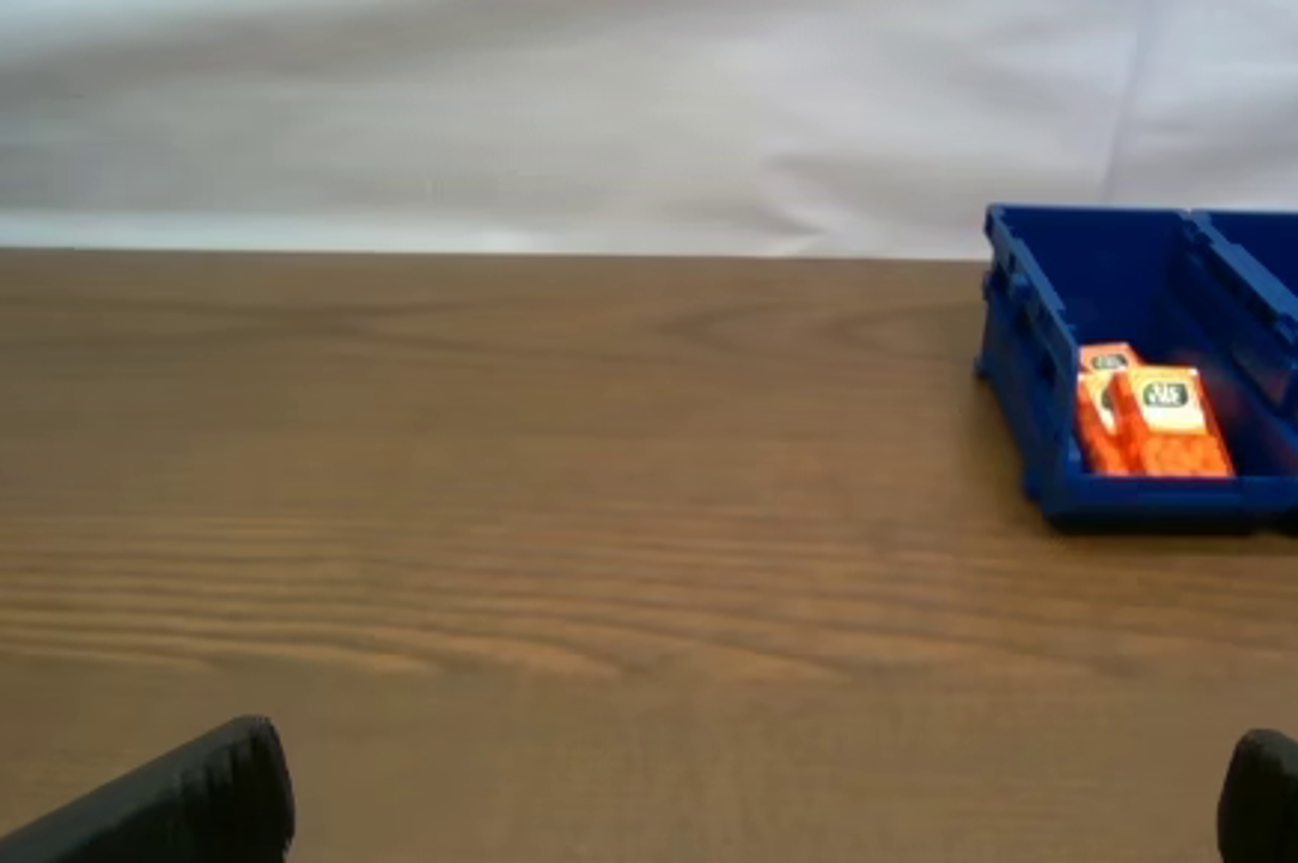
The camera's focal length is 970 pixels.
Give the depth of the white sheet at (573, 72) relative to the camera. (in m) No need to be exact. Number only. 0.54
Can the hand, opened 0.05 m, get around the orange box at (1168, 438)? Write 1 for yes and 0 for no. 1
